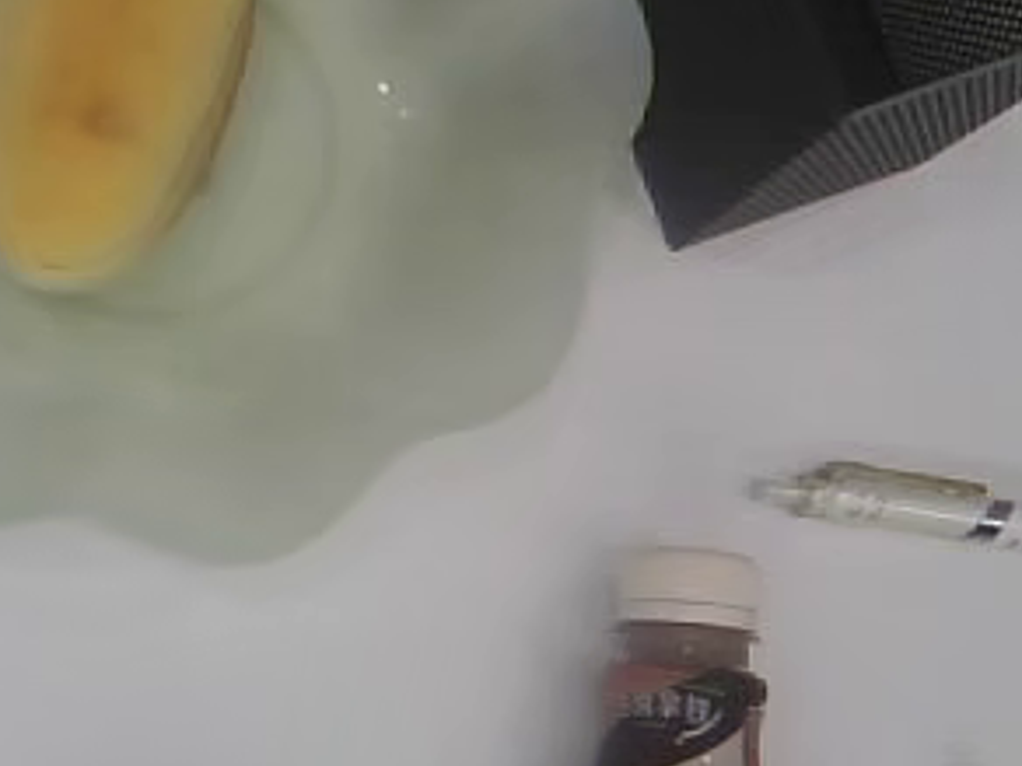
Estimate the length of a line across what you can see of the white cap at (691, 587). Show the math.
Physical size: about 3.0 cm
Edge pixels: (620, 581), (756, 593)
Size in the image = sqrt((756 - 620)^2 + (593 - 581)^2) = 137 px
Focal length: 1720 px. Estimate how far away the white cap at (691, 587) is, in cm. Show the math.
Distance = focal length * physical size / size in the image = 1720 * 3.0 / 137 = 37.7 cm
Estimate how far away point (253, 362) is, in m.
0.42
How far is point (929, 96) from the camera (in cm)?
34.6
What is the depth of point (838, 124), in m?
0.34
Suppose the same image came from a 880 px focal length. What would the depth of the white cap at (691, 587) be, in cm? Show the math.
Distance = focal length * physical size / size in the image = 880 * 3.0 / 137 = 19.3 cm
